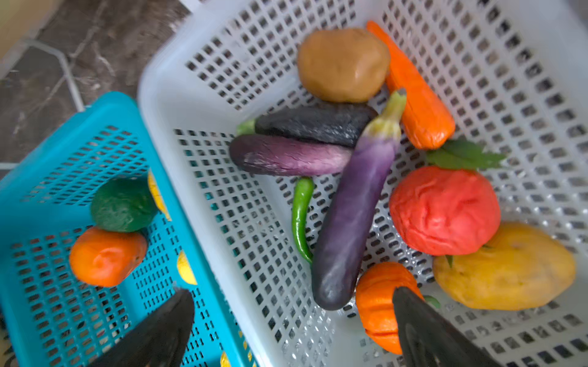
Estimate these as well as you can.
camera to point (67, 50) distance pls

343 millimeters

Give the pixel coordinates of a white basket.

(149, 95)

